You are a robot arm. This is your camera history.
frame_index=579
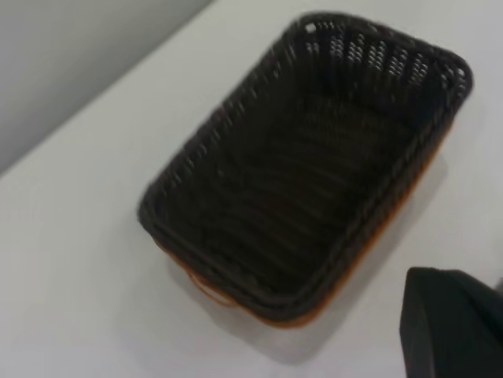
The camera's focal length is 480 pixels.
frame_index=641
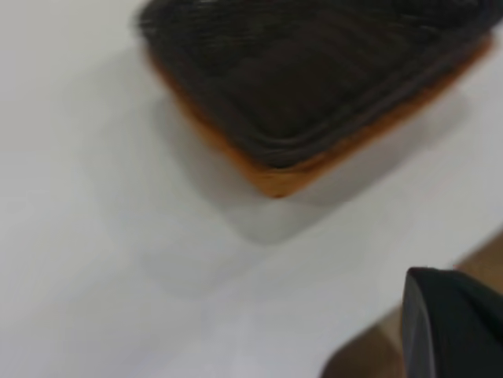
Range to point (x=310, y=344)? 39.0 centimeters
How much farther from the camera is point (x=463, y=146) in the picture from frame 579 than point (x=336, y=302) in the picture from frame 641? 16.5 centimeters
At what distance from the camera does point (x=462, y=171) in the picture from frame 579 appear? 55.7 centimeters
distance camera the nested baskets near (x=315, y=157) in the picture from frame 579 56.8 centimeters
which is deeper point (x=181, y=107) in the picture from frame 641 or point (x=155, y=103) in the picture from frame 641 point (x=155, y=103) in the picture from frame 641
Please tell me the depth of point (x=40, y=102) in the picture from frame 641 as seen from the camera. 50.5 centimeters
